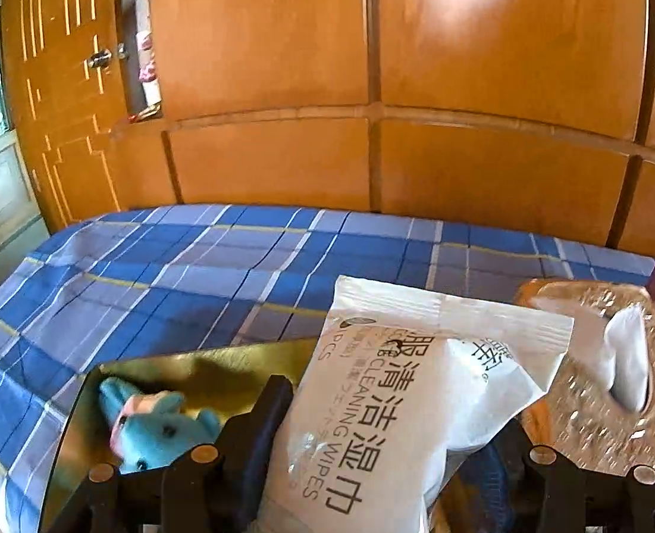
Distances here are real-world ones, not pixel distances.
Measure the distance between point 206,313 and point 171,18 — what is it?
19.29 inches

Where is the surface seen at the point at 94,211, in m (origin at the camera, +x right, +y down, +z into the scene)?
(-1.026, -0.250, 1.350)

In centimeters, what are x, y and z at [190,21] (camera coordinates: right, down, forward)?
(-23.4, -39.4, 46.5)

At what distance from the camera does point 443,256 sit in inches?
16.86

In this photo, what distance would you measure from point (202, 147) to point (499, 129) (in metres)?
0.479

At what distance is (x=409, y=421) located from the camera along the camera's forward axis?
0.244ft

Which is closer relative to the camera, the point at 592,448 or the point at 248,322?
the point at 592,448

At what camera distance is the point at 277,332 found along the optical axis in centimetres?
35.6

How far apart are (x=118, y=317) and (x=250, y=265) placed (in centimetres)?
18.8

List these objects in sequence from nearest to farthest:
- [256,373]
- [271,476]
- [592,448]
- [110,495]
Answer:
1. [110,495]
2. [271,476]
3. [592,448]
4. [256,373]

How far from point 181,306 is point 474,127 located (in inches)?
17.10

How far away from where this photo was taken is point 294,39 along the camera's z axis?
0.443m

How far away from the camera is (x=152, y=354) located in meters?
0.349

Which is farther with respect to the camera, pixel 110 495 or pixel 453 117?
pixel 453 117

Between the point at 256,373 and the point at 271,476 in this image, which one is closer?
the point at 271,476

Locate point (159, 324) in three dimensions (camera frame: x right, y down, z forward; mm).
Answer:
(-196, 63, 386)

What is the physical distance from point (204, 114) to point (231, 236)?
0.222 m

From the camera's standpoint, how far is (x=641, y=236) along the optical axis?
409 millimetres

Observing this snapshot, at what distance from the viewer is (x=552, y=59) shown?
34.3 centimetres

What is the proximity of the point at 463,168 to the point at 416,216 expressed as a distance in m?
0.105

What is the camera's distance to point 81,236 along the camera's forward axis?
2.051ft

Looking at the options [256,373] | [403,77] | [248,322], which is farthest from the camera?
[403,77]

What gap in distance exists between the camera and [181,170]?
2.091 feet
